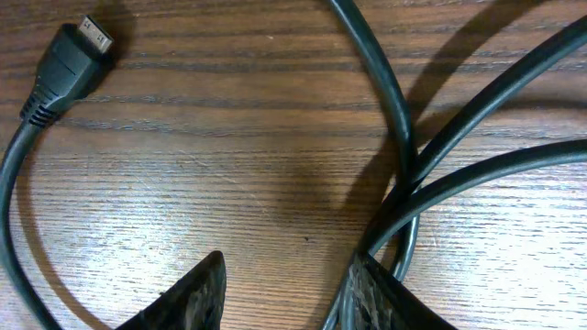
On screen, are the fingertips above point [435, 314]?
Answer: Yes.
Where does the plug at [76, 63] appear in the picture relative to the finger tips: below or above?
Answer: The plug at [76, 63] appears above the finger tips in the picture.
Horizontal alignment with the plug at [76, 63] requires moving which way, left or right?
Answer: Left, no doubt.
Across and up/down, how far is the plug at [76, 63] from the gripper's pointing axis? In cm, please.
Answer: It's 6.9 centimeters to the left and 6.1 centimeters up in the gripper's frame.
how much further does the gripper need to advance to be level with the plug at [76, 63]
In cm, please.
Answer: That'd be 2.7 centimeters.
